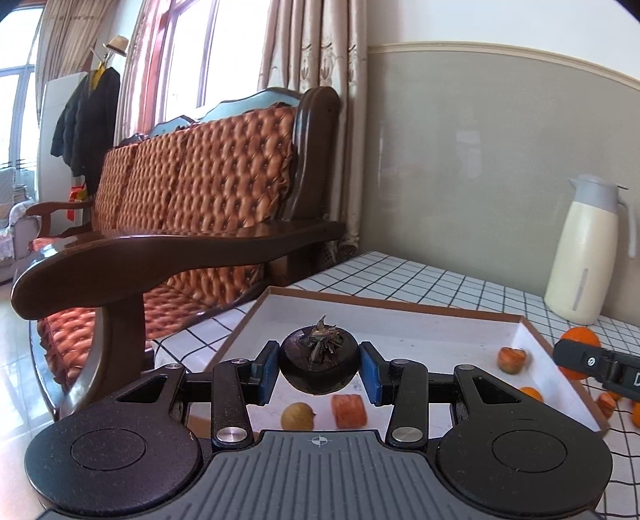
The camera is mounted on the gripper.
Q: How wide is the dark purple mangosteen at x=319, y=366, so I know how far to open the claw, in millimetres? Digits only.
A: 37
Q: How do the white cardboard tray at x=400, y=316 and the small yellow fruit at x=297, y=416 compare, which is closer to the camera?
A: small yellow fruit
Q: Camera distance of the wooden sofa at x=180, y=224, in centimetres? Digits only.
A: 81
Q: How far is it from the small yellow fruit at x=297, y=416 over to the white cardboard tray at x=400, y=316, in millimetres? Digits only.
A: 187
